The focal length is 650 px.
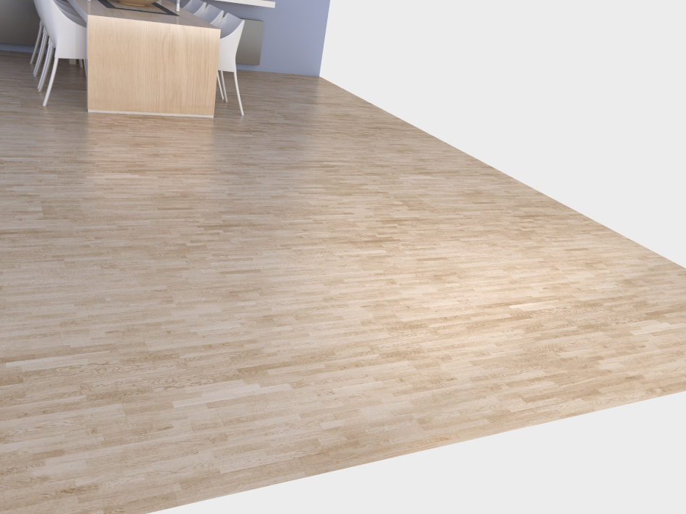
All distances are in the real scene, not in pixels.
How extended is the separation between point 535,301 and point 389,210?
120 centimetres

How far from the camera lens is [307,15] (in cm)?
789

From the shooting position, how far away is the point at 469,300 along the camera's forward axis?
3.12m

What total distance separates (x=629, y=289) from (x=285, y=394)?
2.22m

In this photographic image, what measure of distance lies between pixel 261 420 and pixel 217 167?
2571mm

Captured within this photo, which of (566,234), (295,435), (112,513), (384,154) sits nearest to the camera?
(112,513)

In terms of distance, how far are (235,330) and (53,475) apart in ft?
3.05

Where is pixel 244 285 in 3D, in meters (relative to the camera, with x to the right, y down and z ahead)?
(-0.44, 0.13, 2.88)

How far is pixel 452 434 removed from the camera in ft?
7.12

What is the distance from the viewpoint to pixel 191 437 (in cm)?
195

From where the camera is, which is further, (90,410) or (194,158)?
(194,158)

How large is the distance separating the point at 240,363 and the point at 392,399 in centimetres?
56

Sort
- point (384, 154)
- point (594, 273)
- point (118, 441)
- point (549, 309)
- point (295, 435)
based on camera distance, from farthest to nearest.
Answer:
1. point (384, 154)
2. point (594, 273)
3. point (549, 309)
4. point (295, 435)
5. point (118, 441)

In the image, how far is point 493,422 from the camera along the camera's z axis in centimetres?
227

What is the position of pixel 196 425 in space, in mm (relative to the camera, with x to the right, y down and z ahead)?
(-454, 522, 2003)

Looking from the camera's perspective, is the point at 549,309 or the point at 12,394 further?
the point at 549,309

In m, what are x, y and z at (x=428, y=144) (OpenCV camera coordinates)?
(0.77, -1.01, 5.87)

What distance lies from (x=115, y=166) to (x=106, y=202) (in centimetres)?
62

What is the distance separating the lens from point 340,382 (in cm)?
234

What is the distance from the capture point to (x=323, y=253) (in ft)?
10.9

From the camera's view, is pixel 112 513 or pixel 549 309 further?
pixel 549 309

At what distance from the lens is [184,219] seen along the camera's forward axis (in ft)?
11.3

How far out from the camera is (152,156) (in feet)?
14.1
